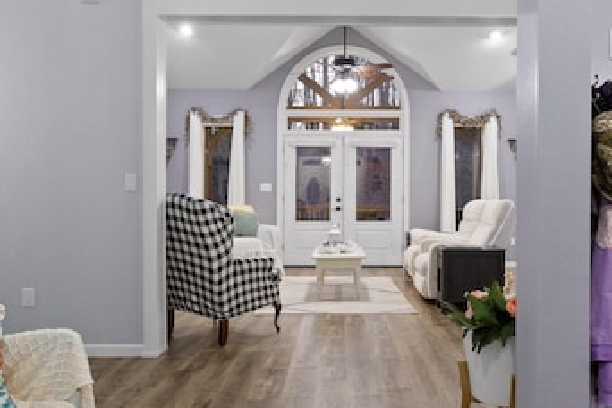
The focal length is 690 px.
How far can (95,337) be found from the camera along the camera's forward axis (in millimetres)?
4450

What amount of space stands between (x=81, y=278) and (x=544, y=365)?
10.6ft

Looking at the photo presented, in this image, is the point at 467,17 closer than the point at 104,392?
No

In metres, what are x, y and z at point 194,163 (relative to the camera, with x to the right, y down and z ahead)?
(-1.53, -0.56, 9.62)

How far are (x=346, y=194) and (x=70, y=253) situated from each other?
5539 mm

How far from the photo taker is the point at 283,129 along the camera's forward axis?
9611 mm

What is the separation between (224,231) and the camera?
466 cm

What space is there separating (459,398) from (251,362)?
4.45ft

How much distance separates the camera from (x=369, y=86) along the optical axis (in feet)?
31.9

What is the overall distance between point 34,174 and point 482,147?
21.5 feet

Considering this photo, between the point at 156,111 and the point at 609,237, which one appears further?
the point at 156,111

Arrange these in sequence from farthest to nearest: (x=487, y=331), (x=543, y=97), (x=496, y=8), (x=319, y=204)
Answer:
1. (x=319, y=204)
2. (x=496, y=8)
3. (x=487, y=331)
4. (x=543, y=97)

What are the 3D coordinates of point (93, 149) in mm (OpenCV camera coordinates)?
(-1339, -346, 4459)

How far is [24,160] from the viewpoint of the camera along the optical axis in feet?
14.7

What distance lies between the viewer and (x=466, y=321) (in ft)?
8.58

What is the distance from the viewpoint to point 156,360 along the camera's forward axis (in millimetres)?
4304

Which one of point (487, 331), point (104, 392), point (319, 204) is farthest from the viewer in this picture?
point (319, 204)

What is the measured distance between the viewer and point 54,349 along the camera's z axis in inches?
82.7

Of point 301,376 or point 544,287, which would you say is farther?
point 301,376

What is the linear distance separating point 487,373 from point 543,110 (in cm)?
110

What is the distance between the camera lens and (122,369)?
4078 millimetres

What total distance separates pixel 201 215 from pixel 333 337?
1268 millimetres

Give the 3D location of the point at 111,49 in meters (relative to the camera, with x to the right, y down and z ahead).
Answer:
(-1.22, -0.98, 4.44)
